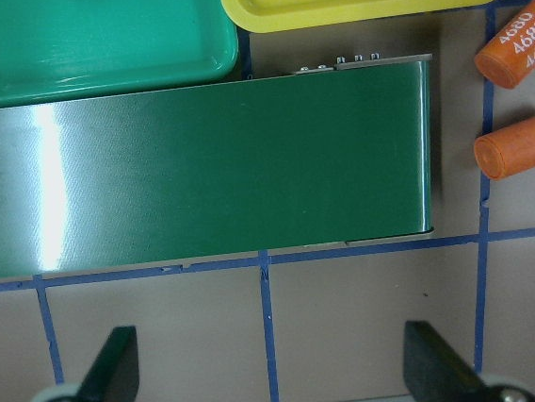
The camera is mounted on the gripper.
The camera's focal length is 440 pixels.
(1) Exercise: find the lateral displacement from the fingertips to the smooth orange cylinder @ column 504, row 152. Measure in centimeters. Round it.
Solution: right 24
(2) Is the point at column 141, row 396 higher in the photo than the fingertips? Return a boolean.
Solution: False
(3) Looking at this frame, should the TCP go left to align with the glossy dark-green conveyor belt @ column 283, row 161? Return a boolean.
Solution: False
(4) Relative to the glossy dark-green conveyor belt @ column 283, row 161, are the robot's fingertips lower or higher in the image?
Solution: Lower
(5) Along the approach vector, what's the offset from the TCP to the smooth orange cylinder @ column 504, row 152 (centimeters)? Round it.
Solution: 26
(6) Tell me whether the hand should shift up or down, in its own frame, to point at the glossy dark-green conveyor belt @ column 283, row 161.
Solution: up
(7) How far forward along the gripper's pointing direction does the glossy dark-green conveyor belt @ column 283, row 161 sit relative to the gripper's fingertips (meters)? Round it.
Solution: 0.22
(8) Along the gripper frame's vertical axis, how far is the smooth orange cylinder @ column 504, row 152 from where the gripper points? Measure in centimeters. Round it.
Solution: up 5
